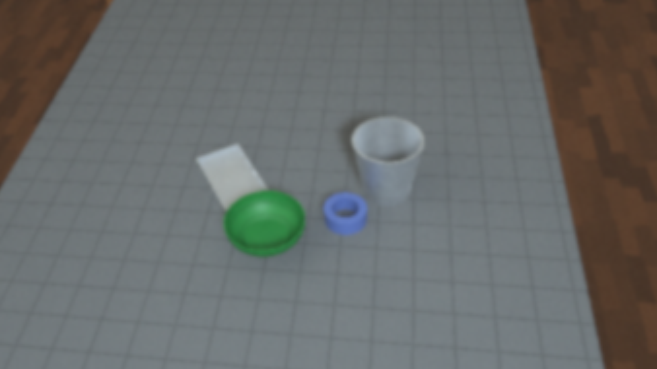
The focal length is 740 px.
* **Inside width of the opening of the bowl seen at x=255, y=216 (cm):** 9.1 cm
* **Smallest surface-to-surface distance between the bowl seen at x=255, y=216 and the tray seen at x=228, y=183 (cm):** 1.4 cm
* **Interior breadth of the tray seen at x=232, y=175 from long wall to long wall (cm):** 5.6 cm
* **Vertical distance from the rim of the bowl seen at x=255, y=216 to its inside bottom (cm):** 2.8 cm
